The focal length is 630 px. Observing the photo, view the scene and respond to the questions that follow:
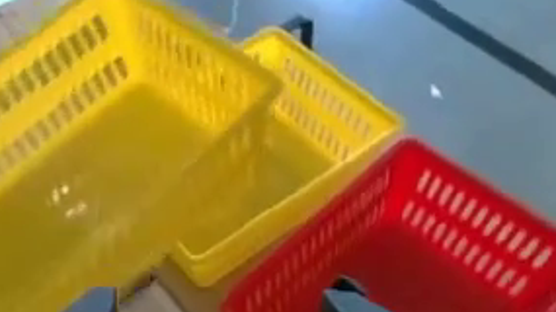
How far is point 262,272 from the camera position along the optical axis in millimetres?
318

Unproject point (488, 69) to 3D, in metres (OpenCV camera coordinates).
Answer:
(0.604, -0.250, 2.020)

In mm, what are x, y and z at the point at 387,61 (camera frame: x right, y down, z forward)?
(316, -281, 2019)

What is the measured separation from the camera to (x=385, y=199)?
15.70 inches

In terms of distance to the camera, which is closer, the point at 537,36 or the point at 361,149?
the point at 361,149

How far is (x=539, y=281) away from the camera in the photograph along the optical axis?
360mm

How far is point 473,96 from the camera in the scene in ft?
6.355

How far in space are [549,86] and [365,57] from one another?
516 millimetres

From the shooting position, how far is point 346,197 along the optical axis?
0.355 metres

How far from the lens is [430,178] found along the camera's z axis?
0.379m

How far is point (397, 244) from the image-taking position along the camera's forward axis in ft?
1.302

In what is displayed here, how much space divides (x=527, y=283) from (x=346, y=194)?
0.109 metres

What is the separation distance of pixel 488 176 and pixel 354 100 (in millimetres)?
1416

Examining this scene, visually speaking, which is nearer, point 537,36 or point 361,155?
point 361,155

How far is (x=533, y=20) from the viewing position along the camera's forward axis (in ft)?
7.189

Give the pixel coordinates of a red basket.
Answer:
(424, 258)

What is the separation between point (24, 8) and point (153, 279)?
0.410 meters
